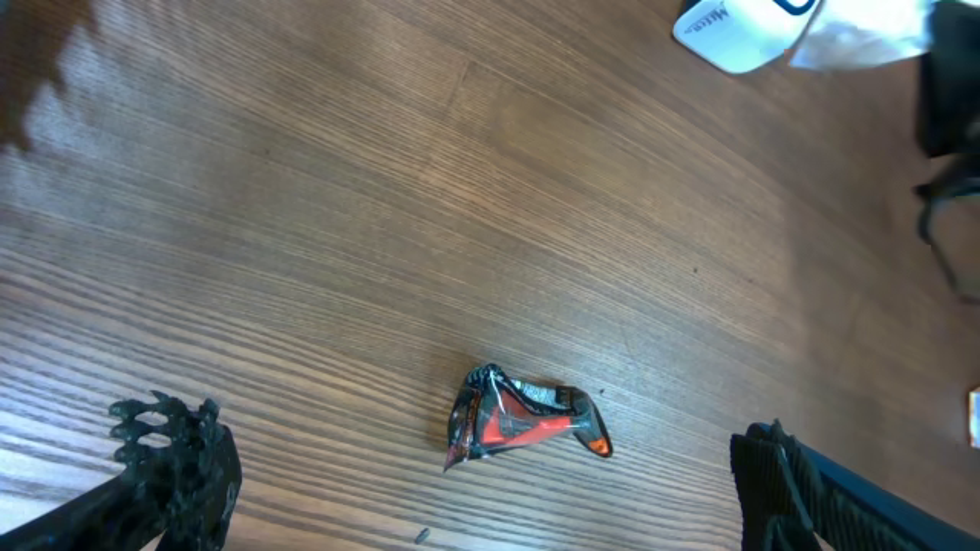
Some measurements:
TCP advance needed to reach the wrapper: 194 mm
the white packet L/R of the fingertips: right
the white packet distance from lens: 322 mm
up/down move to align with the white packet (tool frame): up 75 mm
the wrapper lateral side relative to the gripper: right
